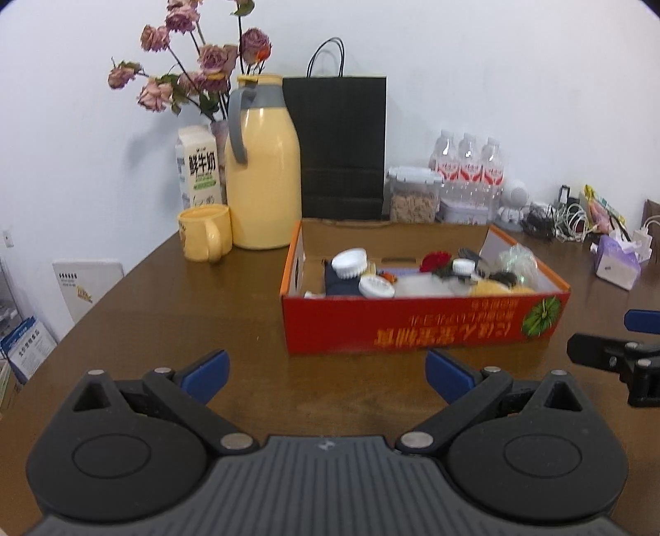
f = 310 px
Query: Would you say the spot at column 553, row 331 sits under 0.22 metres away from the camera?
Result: No
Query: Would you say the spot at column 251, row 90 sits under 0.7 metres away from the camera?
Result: Yes
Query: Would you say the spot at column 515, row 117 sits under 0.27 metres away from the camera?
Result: No
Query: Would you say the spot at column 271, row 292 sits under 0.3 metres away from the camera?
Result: No
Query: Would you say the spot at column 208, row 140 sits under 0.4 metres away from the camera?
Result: No
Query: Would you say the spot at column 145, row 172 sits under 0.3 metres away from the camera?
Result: No
